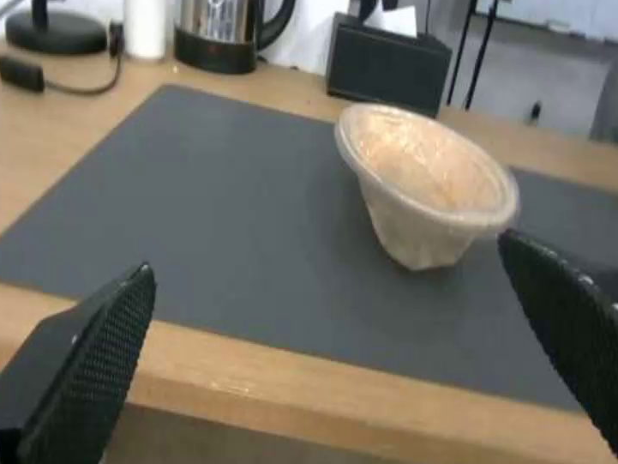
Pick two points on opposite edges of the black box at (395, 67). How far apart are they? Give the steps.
Physical span ≈ 20.2 cm
Edges: (329, 52), (445, 78)
Apparent span = √((445 − 329)² + (78 − 52)²) = 119 px
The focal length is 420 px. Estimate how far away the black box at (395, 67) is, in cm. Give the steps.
Distance = focal length × physical span ÷ apparent span = 420 × 20.2 ÷ 119 = 71.3 cm
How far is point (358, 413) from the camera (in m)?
0.239
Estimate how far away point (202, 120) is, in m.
0.530
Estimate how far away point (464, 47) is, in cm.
271.0
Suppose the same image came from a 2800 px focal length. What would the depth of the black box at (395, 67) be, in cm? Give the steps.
Distance = focal length × physical span ÷ apparent span = 2800 × 20.2 ÷ 119 = 475.3 cm
